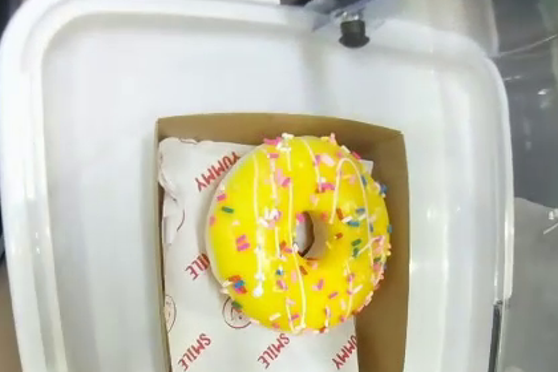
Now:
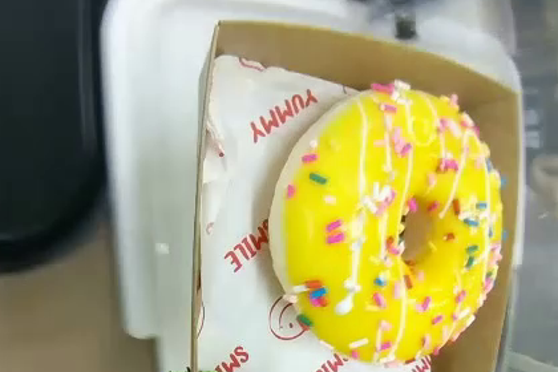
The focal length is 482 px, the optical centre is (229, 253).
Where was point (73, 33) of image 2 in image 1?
out of view
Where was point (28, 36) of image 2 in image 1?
out of view
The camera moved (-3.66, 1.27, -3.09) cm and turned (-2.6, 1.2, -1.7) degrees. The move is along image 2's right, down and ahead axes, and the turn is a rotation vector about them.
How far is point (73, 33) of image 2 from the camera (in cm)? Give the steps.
In image 1: out of view, so can't triangulate
Estimated depth ≈ 20.3 cm
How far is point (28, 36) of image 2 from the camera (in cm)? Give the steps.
In image 1: out of view, so can't triangulate
Estimated depth ≈ 19.6 cm
